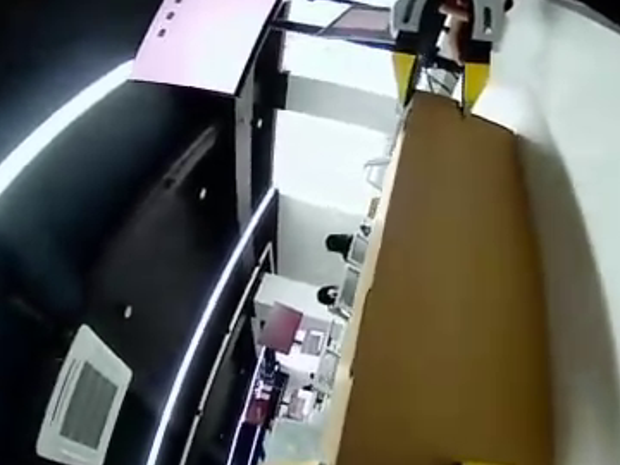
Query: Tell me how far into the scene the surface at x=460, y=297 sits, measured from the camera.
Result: 148 millimeters
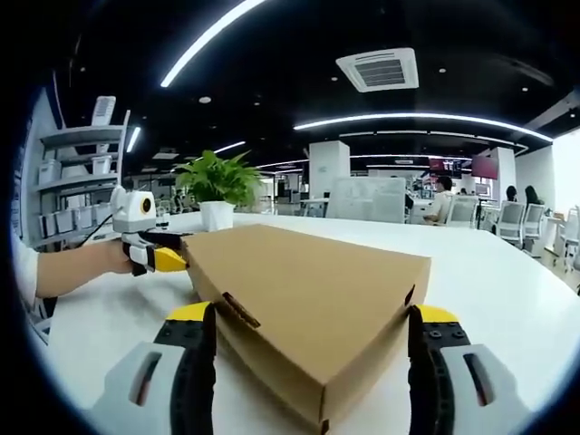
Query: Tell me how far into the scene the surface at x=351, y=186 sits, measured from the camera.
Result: 1070 millimeters
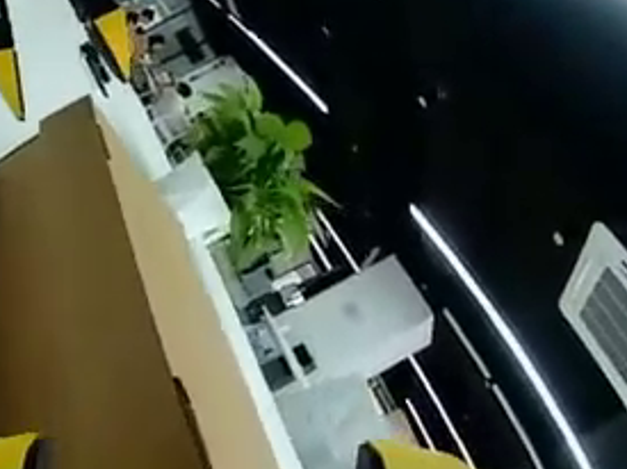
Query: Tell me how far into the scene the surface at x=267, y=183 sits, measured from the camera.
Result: 874 millimeters
